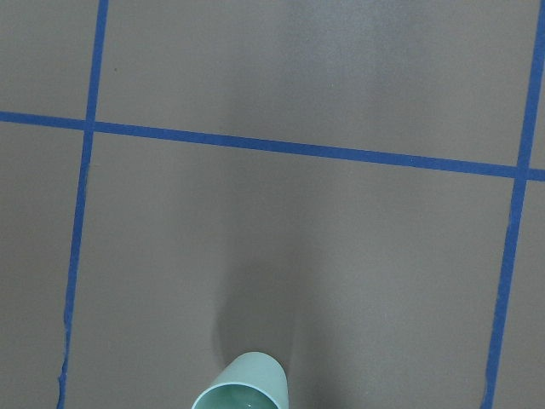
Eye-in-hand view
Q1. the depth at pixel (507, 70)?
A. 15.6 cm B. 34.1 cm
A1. B. 34.1 cm

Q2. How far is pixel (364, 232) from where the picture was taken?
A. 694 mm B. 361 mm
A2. B. 361 mm

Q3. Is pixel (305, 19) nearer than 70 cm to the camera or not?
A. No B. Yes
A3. B. Yes

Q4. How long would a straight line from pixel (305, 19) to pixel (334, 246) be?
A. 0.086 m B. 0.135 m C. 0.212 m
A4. C. 0.212 m

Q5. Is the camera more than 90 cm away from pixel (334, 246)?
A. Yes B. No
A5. B. No

